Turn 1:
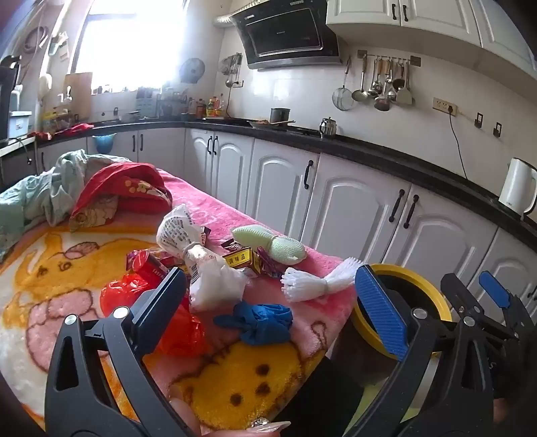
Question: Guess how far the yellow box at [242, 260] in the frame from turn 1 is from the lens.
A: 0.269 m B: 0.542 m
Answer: A

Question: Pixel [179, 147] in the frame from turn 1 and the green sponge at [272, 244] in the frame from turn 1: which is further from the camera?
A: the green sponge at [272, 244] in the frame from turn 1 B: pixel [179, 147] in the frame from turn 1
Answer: B

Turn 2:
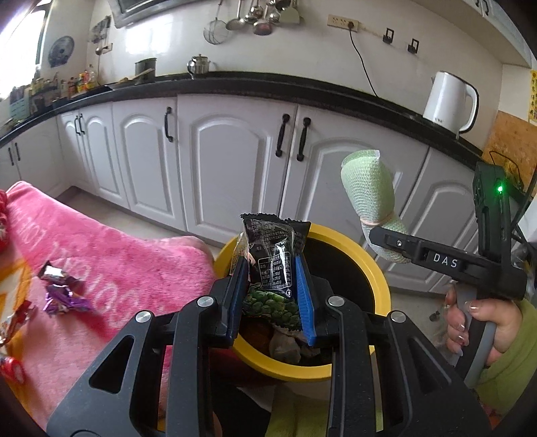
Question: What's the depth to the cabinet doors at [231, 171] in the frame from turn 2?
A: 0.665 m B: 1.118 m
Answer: A

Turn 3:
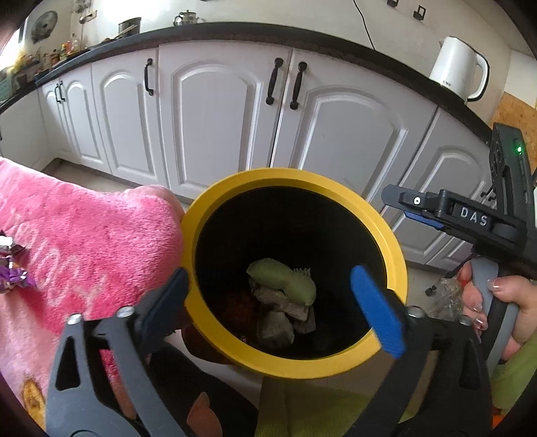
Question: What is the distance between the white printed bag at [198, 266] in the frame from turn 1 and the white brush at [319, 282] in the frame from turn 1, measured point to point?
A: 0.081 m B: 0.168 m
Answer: B

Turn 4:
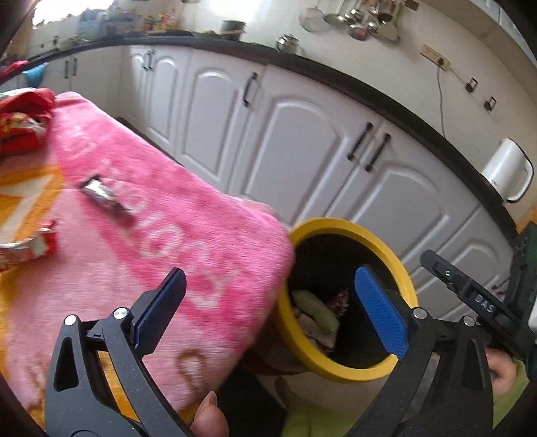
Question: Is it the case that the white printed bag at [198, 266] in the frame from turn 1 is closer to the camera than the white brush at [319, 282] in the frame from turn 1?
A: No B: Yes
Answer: B

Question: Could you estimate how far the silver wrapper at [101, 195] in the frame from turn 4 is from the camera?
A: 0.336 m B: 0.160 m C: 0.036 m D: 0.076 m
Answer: B

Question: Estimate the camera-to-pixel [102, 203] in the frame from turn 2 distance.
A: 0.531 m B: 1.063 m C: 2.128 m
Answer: B

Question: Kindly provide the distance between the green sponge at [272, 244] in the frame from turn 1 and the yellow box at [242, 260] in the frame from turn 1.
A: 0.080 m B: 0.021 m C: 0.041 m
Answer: A

